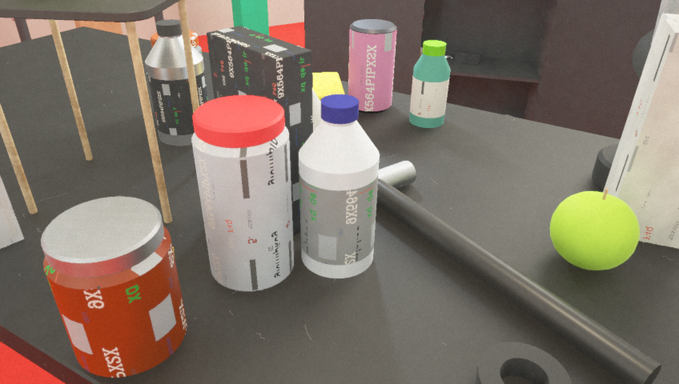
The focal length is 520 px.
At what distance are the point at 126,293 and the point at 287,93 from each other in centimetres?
20.1

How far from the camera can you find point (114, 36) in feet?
3.601

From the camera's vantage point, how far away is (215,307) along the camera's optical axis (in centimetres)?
43.0

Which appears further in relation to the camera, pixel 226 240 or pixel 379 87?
pixel 379 87

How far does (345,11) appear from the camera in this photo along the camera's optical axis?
147.9 centimetres

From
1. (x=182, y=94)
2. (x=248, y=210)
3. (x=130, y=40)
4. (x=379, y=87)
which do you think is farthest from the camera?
(x=379, y=87)

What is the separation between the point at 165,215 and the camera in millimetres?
525

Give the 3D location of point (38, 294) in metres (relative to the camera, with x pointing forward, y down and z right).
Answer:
(0.440, 0.086, -0.252)

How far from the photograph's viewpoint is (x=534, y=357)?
0.367 m

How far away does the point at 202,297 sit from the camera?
440 mm

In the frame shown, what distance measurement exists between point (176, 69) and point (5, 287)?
0.992ft

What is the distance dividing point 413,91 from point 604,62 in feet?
2.457

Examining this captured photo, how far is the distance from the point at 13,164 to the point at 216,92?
211mm

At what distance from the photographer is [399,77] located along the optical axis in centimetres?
153.9

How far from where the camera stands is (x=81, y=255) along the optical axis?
316 millimetres

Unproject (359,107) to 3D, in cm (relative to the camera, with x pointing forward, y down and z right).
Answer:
(76.8, -12.4, 3.0)

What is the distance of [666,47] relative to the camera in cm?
43.4

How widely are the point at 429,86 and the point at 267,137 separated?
380mm

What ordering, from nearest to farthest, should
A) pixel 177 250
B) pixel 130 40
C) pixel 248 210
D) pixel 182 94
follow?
pixel 248 210 < pixel 130 40 < pixel 177 250 < pixel 182 94

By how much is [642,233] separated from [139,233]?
0.457 metres

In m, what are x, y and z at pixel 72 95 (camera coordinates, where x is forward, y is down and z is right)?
(0.595, -0.110, -0.303)

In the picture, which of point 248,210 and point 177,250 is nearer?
point 248,210
